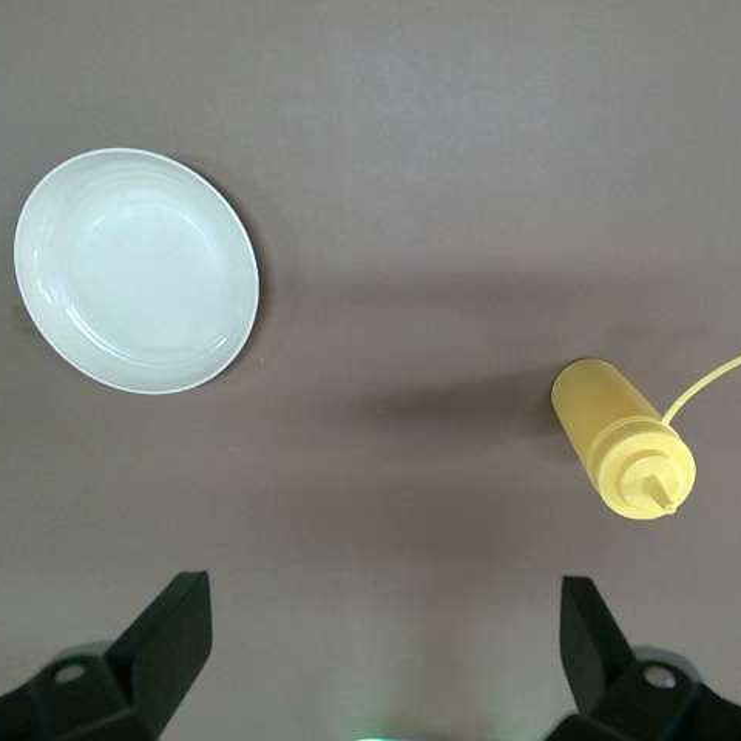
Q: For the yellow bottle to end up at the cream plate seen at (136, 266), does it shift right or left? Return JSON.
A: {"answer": "left"}
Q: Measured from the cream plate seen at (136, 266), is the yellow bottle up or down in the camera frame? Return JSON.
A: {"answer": "down"}
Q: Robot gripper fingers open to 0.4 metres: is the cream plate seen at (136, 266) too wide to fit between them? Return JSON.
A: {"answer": false}
